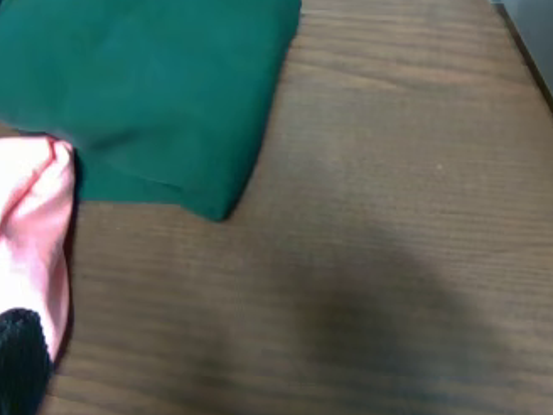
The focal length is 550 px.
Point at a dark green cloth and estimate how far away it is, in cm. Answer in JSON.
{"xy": [125, 58], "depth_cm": 23.8}
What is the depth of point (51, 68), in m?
0.224
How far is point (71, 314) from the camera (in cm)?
22.6
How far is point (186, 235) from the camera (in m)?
0.250
